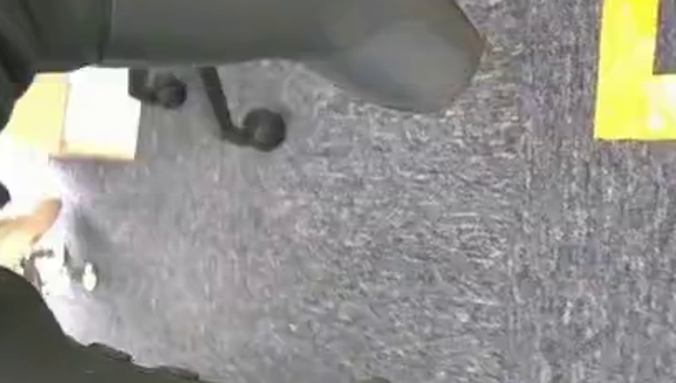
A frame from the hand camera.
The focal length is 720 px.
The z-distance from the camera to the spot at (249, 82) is 4 feet.
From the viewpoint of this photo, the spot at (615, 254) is 2 feet away.
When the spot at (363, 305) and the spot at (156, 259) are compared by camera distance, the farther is the spot at (156, 259).
